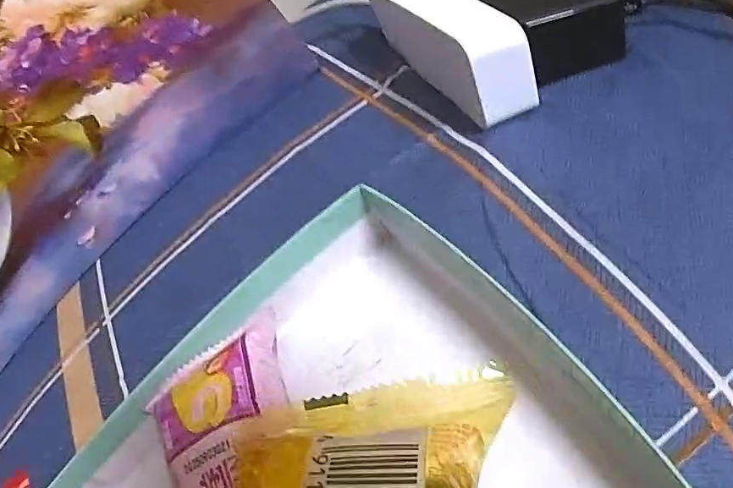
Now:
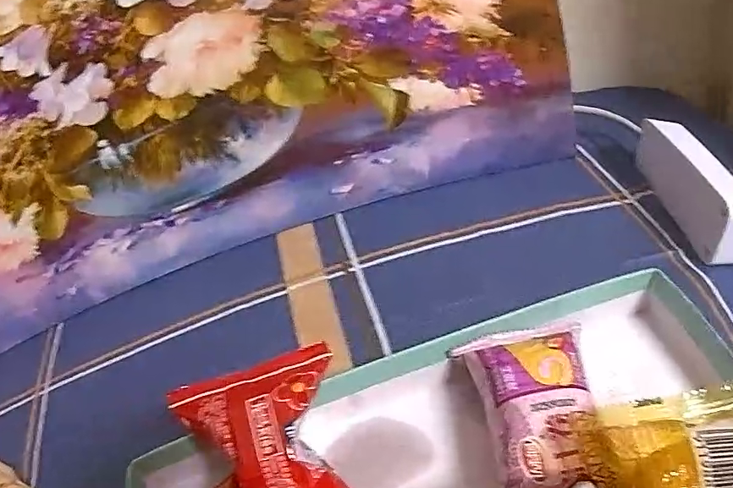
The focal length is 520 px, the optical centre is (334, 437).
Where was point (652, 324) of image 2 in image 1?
[400, 254]
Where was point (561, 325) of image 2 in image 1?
[250, 323]
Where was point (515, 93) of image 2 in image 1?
[206, 44]
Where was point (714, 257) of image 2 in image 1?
[487, 116]
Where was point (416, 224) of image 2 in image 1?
[155, 241]
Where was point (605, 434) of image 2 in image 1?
out of view
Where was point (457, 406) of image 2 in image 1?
hidden
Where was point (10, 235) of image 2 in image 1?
out of view
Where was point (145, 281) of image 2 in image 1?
out of view
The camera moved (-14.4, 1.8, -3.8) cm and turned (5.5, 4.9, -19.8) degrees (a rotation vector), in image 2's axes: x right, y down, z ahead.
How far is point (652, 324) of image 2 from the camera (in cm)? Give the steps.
Same point in image 1: (400, 254)
Lens distortion: too large to triangulate
Estimated depth ≈ 24.0 cm
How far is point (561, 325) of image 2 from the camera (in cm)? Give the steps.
Same point in image 1: (250, 323)
Lens distortion: too large to triangulate
Estimated depth ≈ 23.4 cm
